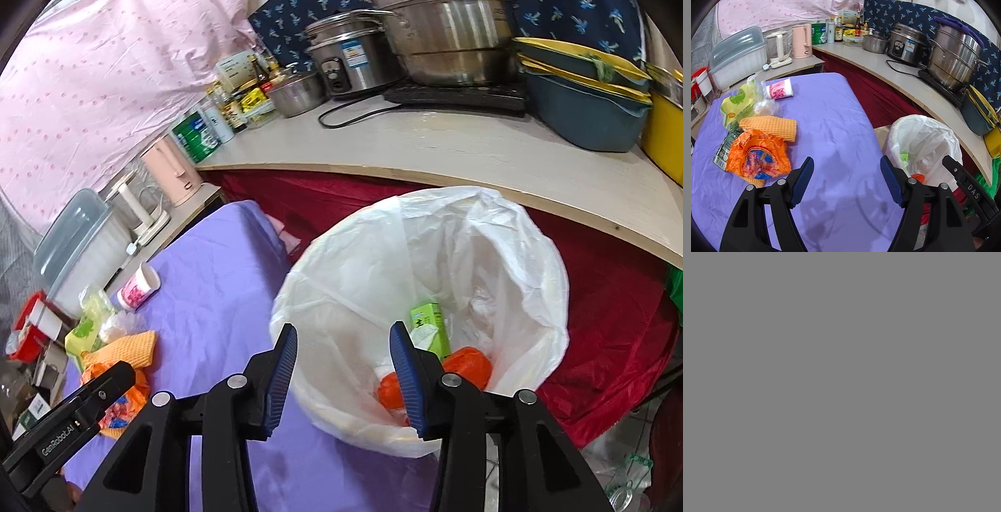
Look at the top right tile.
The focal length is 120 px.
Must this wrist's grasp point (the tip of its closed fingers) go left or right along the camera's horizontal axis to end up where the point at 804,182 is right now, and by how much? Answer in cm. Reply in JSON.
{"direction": "left", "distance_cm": 3.4}

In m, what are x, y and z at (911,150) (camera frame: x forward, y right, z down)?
(0.421, 0.258, 0.098)

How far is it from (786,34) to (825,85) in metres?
0.516

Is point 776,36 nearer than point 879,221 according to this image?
No

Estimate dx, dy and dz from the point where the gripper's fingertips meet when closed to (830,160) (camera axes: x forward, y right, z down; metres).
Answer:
(0.105, -0.032, 0.037)

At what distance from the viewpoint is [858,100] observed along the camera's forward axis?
0.746 metres

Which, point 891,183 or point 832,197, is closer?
point 891,183

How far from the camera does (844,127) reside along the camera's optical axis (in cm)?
29.8

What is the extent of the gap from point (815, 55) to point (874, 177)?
921 mm

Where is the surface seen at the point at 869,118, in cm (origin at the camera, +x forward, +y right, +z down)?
(76.2, 15.1, -4.5)

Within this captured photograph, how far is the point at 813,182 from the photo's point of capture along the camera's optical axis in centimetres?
20.1

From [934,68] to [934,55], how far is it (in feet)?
0.218

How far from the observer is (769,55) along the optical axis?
0.543 meters

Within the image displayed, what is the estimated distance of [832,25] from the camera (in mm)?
684

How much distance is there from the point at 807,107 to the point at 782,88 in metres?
0.104

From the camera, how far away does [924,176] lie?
32.2cm

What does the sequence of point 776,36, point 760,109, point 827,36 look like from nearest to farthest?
point 760,109 → point 776,36 → point 827,36

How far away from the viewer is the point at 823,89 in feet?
1.297

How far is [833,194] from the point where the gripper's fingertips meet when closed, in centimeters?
11.2

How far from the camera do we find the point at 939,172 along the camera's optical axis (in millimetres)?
281

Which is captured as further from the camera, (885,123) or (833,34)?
(833,34)

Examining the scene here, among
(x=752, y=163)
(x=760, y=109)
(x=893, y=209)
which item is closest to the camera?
(x=752, y=163)

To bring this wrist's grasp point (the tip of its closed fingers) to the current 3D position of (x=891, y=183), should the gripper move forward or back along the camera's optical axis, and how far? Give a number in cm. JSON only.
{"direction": "back", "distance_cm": 4.7}

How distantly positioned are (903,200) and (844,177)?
6.68 inches

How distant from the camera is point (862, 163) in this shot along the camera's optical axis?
0.240 metres

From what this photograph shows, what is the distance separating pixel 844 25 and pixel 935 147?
1179 millimetres

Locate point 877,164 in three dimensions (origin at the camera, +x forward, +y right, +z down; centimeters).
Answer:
(24.3, 6.8, 8.4)
